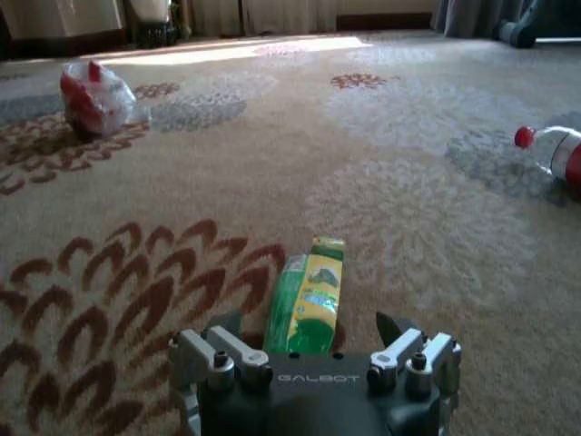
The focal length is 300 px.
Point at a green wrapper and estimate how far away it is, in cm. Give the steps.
Position in the image: (307, 305)
Opposite edges: (275, 291), (339, 300)
Size in the image = √((339 - 275)² + (300 - 291)²) = 65 px
Physical size ≈ 6.8 cm
Distance = focal length × physical size / size in the image = 300 × 6.8 / 65 = 31.4 cm
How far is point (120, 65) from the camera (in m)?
1.614
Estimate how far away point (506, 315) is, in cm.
30.4
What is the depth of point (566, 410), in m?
0.236
